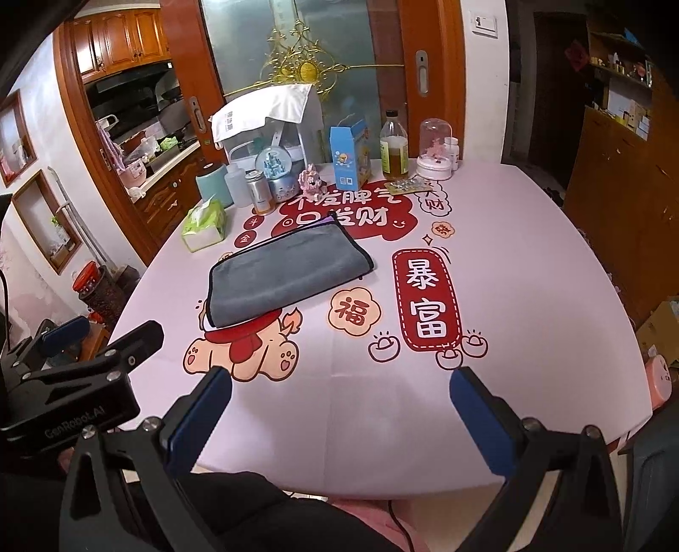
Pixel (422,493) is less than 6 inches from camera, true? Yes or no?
No.
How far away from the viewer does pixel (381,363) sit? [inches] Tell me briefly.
The distance from the camera to pixel (381,363) is 13.5 inches.
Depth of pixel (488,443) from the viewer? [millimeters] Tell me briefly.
In camera coordinates, pixel (488,443) has a depth of 74 millimeters.
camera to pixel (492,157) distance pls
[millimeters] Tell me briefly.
Relative to the camera, pixel (492,157) sits at a depth of 725 millimeters.
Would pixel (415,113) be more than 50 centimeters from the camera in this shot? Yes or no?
Yes.
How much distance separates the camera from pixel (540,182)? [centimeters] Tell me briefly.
In this image, the depth of pixel (540,182) is roughly 202.5 centimeters.
